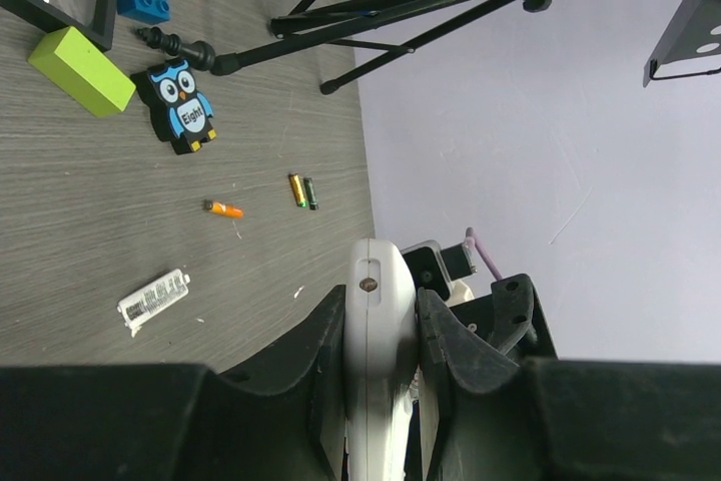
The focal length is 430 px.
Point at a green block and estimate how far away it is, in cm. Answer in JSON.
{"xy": [68, 59], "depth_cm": 26.0}
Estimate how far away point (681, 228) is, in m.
0.681
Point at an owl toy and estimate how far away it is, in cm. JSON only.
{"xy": [180, 107], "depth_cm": 35.0}
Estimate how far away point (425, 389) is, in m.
0.101
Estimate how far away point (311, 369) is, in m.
0.078
